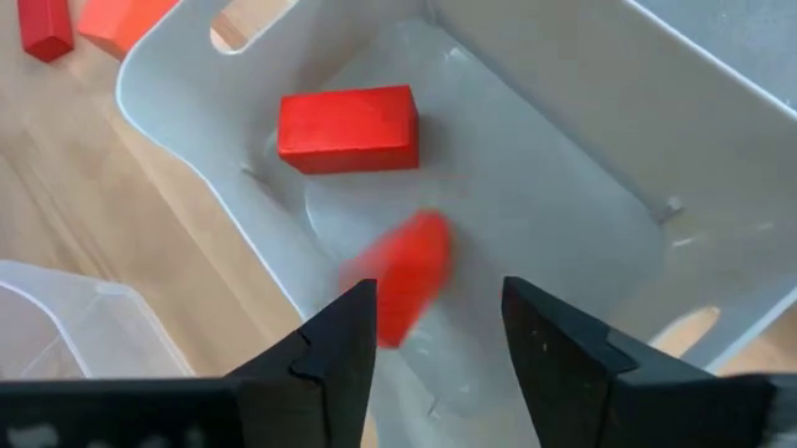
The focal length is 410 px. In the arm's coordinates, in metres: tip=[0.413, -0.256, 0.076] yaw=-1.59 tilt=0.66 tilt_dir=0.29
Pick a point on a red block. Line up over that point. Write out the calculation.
Red block: pixel (399, 289)
Spot straight below the gripper: (469, 310)
Gap right in the image: about -0.026 m
Gap up in the image: about 0.007 m
Image right, in the arm's axes = (cos(yaw), sin(yaw)) = (cos(-1.59), sin(-1.59)) = (-0.019, -1.000)
Image up, in the arm's axes = (-sin(yaw), cos(yaw)) = (1.000, -0.019)
Move = gap right * image right + gap up * image up = -0.026 * (-0.019, -1.000) + 0.007 * (1.000, -0.019) = (0.007, 0.026) m
New position = tip + move = (0.413, -0.256) + (0.007, 0.026) = (0.420, -0.230) m
Distance to move = sqrt(0.007^2 + 0.026^2) = 0.027 m
Already lined up (within 0.02 m)? 0.027 >= 0.02, so no
